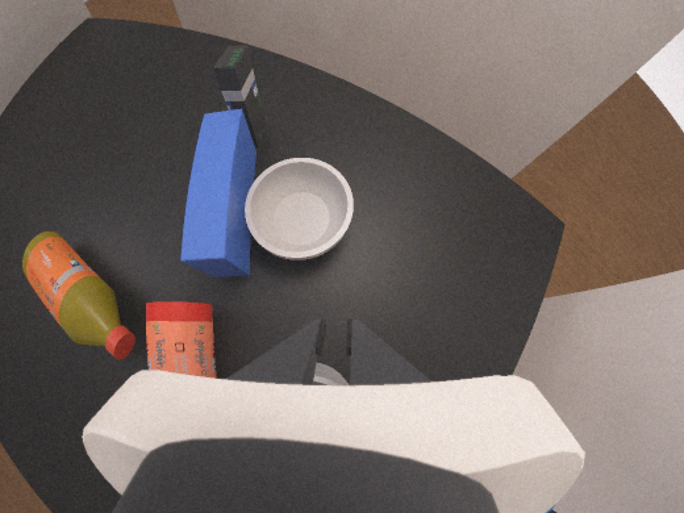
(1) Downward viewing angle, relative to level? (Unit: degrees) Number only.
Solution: 76
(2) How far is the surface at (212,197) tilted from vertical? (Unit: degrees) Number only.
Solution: 90
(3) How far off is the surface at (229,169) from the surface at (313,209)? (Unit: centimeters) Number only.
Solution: 9.3
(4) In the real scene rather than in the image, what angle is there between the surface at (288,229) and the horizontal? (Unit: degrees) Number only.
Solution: 0
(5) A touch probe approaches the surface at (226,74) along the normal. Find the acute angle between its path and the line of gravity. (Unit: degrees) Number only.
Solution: 88
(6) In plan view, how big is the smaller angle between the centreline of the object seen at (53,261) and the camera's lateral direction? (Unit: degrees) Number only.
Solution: 29
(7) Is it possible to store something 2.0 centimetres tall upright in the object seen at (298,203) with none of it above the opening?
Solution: yes
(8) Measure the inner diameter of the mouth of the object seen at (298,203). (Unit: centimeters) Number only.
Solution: 8.3
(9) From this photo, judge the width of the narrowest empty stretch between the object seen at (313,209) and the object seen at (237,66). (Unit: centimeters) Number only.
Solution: 5.5
